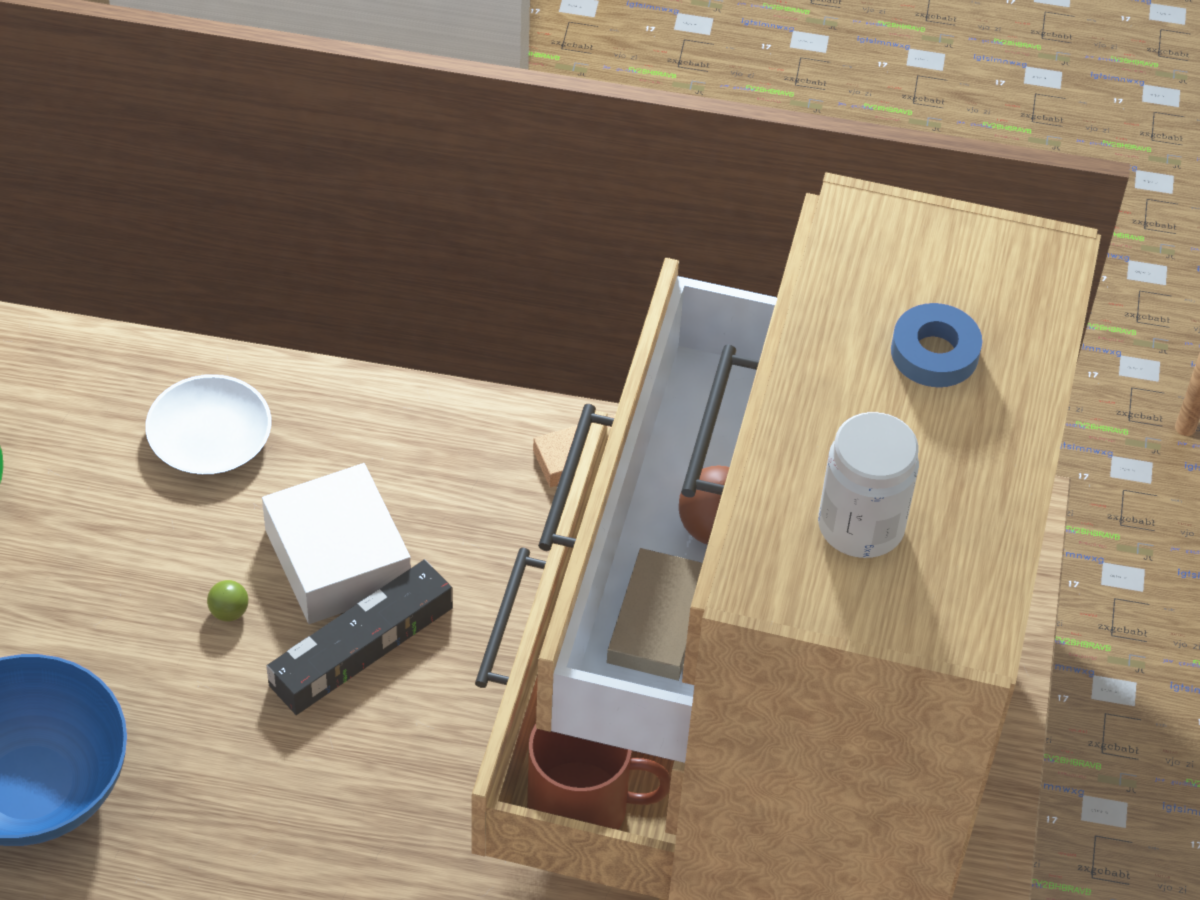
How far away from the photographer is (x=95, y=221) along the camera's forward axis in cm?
317.6

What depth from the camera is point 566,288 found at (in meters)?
3.12

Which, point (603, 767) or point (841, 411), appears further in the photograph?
point (603, 767)

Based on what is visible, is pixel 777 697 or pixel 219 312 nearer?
pixel 777 697

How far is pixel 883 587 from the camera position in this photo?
78.42 inches

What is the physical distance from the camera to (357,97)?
2931 mm

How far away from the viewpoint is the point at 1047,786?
333.2cm

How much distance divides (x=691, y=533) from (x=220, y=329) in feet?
3.87

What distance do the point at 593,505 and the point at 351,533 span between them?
0.53 meters

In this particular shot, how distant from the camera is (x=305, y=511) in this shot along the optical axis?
266.8cm

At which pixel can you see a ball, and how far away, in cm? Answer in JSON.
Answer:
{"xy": [227, 600], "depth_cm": 262.6}

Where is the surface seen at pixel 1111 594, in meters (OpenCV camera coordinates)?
(0.652, 0.184, 3.504)

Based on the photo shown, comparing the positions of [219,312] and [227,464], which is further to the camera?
[219,312]

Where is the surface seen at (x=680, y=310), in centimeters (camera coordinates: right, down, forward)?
(6.9, -12.0, 236.6)

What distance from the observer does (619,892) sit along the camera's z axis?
2496mm

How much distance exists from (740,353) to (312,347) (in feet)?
3.30

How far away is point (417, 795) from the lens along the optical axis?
8.360ft

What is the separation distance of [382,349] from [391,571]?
0.67 m
